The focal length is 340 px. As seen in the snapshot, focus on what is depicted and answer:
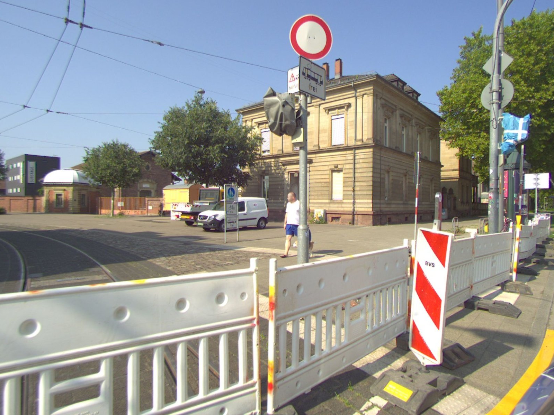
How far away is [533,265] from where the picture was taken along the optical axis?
9045 millimetres

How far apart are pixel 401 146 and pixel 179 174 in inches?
685

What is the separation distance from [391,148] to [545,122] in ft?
41.3

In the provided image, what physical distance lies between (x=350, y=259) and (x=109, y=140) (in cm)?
2848

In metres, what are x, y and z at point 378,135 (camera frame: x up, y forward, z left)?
(4.79, 23.72, -7.01)

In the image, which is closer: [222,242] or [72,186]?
[222,242]

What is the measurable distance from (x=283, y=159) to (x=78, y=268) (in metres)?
22.1

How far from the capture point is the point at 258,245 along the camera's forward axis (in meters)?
11.8

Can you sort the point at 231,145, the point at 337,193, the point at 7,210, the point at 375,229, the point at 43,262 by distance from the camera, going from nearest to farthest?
the point at 43,262, the point at 375,229, the point at 337,193, the point at 231,145, the point at 7,210

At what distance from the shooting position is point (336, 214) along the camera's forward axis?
24.9m

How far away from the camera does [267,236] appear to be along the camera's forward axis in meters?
14.8

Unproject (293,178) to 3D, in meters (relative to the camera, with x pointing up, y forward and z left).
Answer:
(2.29, 28.31, -1.35)

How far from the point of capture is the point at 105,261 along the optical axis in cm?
829

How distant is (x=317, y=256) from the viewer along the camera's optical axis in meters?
9.16

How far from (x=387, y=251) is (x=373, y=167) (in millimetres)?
13578

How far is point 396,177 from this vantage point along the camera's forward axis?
85.5 feet

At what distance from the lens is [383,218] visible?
24.2m

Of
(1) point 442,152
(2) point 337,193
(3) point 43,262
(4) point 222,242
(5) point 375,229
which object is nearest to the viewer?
(3) point 43,262

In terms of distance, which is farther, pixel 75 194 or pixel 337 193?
pixel 75 194

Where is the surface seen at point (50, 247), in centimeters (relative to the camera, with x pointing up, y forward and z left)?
(-118, 1061, 700)

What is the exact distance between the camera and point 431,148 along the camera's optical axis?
32421 millimetres

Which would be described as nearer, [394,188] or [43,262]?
[43,262]

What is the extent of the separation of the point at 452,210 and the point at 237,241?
3335cm
